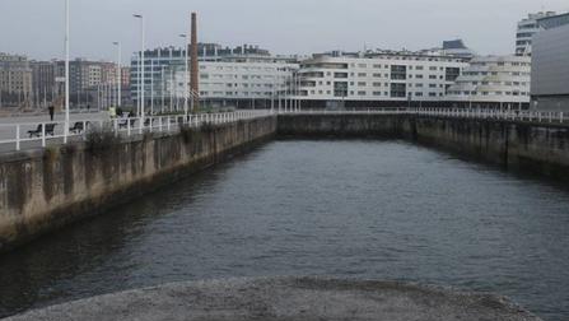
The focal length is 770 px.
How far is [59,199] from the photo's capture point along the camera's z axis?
92.9 feet

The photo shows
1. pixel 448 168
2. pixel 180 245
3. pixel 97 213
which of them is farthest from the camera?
pixel 448 168

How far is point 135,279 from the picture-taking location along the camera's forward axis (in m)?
19.5

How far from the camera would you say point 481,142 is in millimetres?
73904

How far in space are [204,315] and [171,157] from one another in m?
35.0

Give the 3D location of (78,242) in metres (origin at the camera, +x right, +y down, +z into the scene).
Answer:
(-6.75, 2.70, 25.45)

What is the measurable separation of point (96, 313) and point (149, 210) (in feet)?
69.7

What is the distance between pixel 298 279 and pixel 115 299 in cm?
349

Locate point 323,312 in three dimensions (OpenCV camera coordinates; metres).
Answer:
(0.64, 2.46, 12.40)

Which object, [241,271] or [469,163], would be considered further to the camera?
[469,163]

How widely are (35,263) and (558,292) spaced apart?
14.1 meters

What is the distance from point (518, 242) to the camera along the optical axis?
1021 inches

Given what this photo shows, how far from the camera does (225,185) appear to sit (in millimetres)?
44241

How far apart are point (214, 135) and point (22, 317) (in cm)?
4944

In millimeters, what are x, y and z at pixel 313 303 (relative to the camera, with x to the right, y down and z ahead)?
(495, 2420, 12973)

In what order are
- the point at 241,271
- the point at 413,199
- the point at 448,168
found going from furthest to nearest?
1. the point at 448,168
2. the point at 413,199
3. the point at 241,271

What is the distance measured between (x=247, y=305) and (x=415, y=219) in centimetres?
1909

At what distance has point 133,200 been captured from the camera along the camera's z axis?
37.0 meters

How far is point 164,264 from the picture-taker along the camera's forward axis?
21649mm

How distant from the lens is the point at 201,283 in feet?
47.7

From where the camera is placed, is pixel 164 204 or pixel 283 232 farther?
pixel 164 204

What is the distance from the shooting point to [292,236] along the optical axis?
87.3ft

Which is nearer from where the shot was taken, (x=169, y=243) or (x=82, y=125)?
(x=169, y=243)
